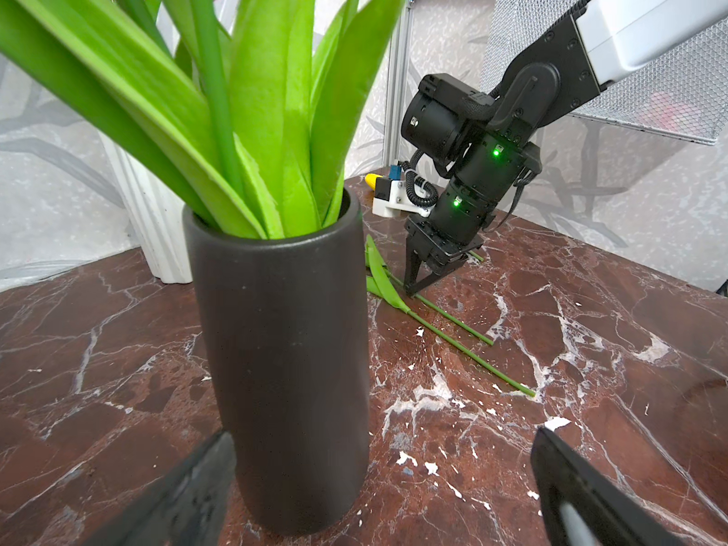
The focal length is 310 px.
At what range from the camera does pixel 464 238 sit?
334mm

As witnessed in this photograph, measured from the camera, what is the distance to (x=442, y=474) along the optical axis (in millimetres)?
249

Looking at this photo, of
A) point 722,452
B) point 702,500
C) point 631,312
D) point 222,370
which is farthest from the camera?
point 631,312

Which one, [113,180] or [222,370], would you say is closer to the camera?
[222,370]

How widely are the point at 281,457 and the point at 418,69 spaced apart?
0.797m

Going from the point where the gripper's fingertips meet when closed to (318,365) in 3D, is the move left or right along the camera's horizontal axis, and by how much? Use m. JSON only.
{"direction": "left", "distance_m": 0.024}

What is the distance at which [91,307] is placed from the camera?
38.0cm

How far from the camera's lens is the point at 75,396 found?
29.5 cm

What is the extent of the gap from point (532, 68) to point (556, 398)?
11.33 inches

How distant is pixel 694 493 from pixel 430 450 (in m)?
0.223

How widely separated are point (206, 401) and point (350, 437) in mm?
182

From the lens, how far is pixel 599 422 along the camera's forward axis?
0.285 m

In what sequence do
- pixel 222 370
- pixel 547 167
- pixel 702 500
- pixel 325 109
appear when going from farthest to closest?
1. pixel 547 167
2. pixel 702 500
3. pixel 222 370
4. pixel 325 109

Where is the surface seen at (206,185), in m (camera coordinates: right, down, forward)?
(-0.046, -0.024, 0.093)

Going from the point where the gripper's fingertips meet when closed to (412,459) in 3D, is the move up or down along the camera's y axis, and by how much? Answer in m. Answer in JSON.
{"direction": "down", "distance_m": 0.097}

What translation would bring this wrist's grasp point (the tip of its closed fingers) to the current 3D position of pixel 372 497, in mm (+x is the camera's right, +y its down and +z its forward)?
(2, 111, 142)

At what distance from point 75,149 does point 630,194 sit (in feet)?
2.852

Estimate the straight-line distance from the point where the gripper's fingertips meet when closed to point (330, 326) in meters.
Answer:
0.048

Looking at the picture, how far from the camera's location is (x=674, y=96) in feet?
1.268

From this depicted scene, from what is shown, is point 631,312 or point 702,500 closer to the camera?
point 702,500

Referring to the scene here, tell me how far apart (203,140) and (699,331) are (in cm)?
58.7

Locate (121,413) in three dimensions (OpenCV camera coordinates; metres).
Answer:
(-0.211, 0.115, 0.283)

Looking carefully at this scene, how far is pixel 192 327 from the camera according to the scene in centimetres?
36.1

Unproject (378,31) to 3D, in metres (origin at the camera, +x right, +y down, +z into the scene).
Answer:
(0.005, -0.066, 0.088)

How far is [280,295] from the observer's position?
111mm

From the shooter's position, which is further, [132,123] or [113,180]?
[113,180]

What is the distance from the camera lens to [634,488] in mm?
242
